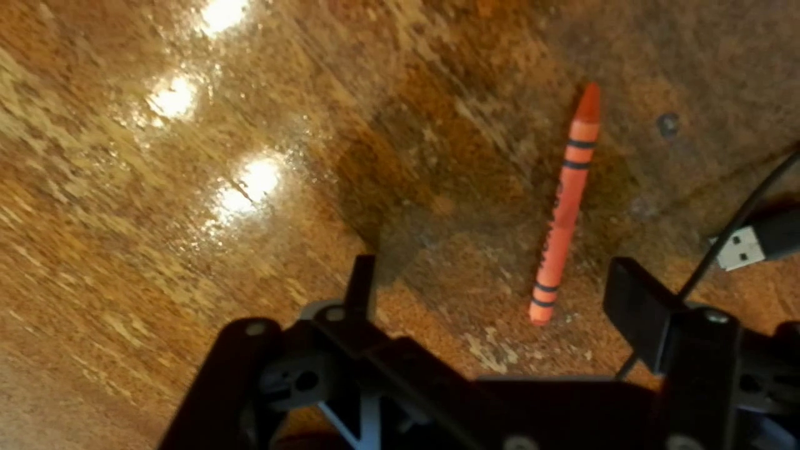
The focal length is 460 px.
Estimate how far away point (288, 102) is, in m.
0.138
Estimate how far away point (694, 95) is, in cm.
13.7
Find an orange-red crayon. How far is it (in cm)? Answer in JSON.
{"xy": [584, 127], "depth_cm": 13.5}
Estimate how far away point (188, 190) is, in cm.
15.2
